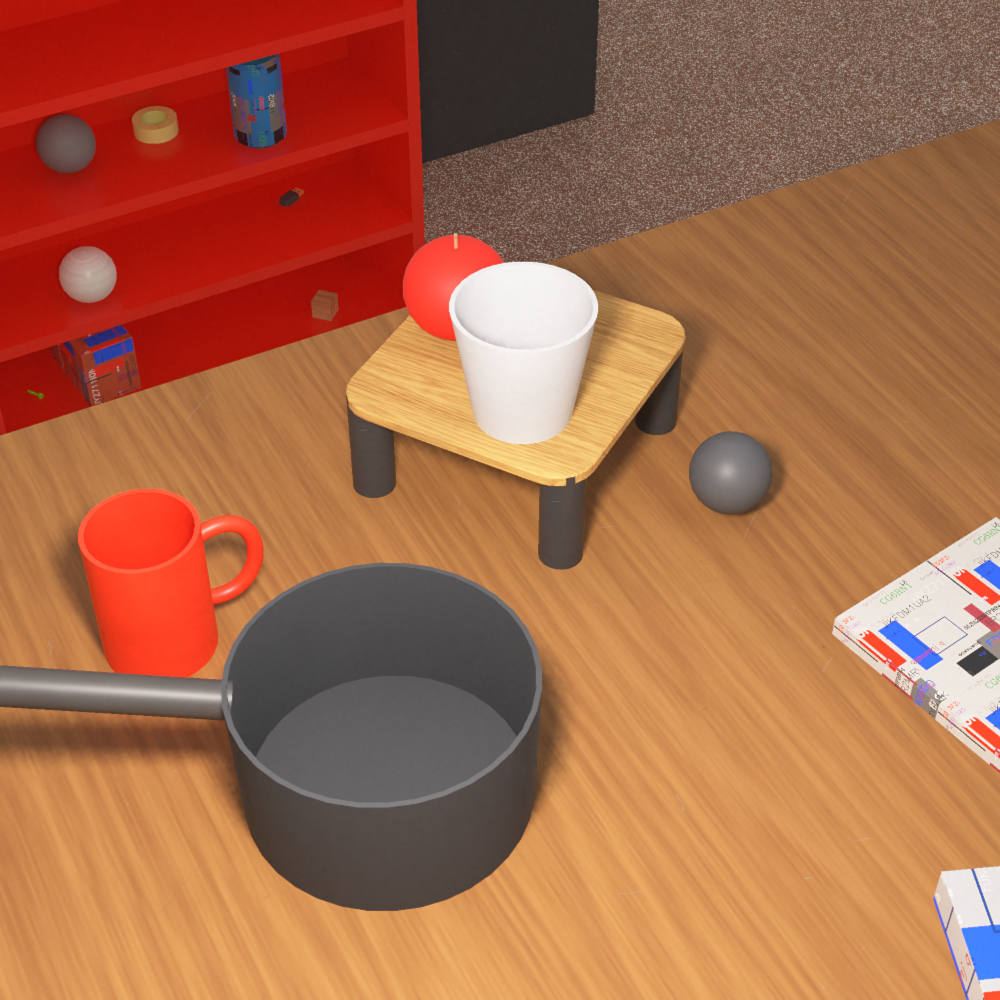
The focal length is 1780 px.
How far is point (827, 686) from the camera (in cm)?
106.2
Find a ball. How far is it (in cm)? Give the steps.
Location: (730, 472)
Opposite edges: (693, 491), (767, 454)
Apparent size = sqrt((767 - 693)**2 + (491 - 454)**2) = 83 px
True size ~ 5.3 cm
Depth = focal length * true size / apparent size = 1780 * 5.3 / 83 = 113.7 cm
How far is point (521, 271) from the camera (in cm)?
109.6
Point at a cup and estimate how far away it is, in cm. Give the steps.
Location: (523, 320)
Opposite edges: (491, 436), (535, 262)
Apparent size = sqrt((535 - 491)**2 + (436 - 262)**2) = 179 px
True size ~ 11.0 cm
Depth = focal length * true size / apparent size = 1780 * 11.0 / 179 = 109.4 cm
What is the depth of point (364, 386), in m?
1.14
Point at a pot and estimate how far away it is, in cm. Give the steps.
Location: (359, 729)
Opposite edges: (252, 619), (333, 903)
Apparent size = sqrt((333 - 252)**2 + (903 - 619)**2) = 295 px
True size ~ 15.9 cm
Depth = focal length * true size / apparent size = 1780 * 15.9 / 295 = 95.9 cm
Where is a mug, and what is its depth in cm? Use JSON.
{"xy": [163, 597], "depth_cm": 101.5}
